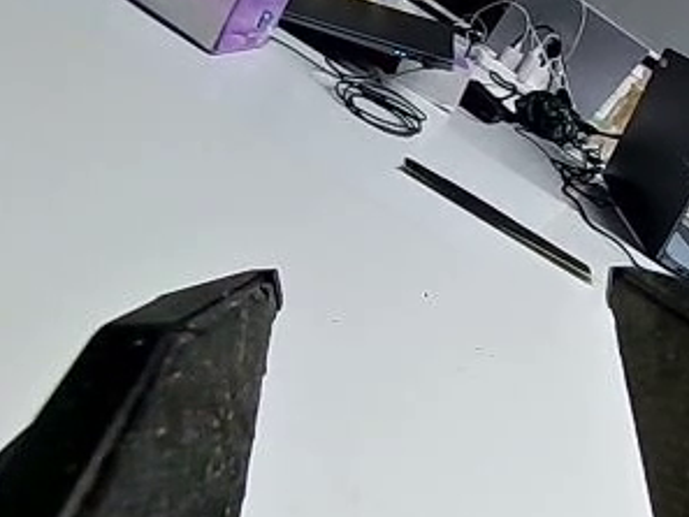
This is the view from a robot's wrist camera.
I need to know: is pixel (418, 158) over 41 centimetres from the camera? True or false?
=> True
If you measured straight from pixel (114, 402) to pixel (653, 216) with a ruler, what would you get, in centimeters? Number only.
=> 93.1
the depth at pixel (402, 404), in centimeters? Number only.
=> 32.5
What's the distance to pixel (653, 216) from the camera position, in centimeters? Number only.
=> 88.9
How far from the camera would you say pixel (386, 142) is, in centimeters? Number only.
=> 64.4
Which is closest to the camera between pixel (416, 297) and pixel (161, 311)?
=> pixel (161, 311)
